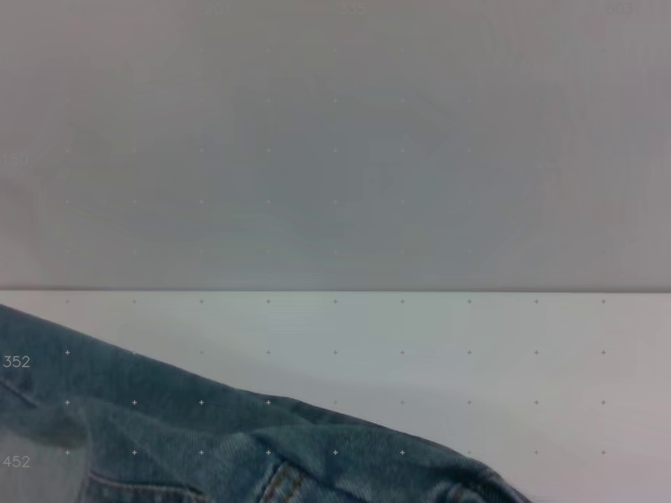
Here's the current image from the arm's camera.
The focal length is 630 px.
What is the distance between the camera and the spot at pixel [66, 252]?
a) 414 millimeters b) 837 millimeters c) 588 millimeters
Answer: c
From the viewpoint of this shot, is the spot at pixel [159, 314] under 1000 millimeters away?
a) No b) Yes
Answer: b
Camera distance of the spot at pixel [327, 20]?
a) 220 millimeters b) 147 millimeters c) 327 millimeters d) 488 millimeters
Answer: c
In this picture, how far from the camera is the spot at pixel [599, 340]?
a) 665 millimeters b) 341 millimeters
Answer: b
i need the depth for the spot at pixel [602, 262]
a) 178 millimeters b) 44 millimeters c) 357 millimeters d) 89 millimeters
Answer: c
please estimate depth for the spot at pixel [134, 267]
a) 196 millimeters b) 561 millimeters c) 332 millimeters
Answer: b
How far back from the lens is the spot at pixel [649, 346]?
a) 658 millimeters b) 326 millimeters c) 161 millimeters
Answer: b
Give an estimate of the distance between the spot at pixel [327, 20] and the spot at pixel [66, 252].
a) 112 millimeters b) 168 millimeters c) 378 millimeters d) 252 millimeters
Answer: c
